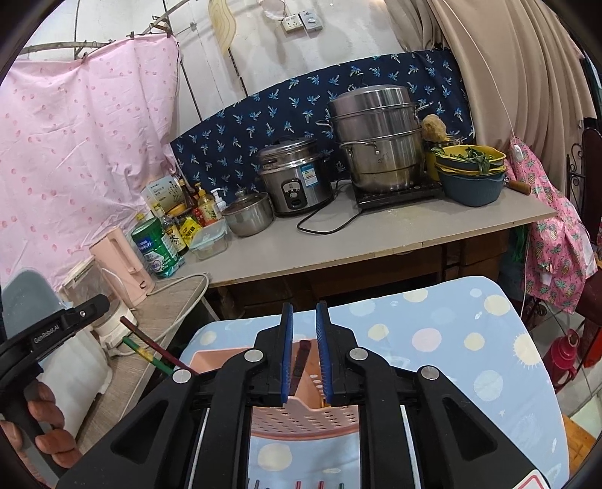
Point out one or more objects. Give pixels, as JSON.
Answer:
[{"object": "dark red chopstick", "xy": [302, 357]}]

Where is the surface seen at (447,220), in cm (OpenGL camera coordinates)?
(37.5, 8.4, -51.8)

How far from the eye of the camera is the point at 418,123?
0.555m

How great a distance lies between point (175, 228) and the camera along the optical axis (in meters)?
0.871

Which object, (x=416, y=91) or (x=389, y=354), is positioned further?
(x=416, y=91)

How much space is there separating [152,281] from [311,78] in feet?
3.249

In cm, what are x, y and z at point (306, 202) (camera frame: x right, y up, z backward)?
(1.2, 17.4, -79.2)

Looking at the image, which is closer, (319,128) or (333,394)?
(333,394)

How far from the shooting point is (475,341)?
0.262 metres

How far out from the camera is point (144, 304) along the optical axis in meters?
0.579

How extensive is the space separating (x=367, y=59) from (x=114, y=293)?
124.2 cm

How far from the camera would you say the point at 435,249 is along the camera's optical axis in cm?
60.1

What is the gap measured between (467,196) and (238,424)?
696 millimetres

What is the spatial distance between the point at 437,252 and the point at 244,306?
0.671 metres

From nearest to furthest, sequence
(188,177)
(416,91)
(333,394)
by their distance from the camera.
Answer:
(333,394) < (416,91) < (188,177)

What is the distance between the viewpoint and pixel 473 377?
21.9 cm

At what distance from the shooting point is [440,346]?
11.25 inches

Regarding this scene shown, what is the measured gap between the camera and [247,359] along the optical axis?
72mm
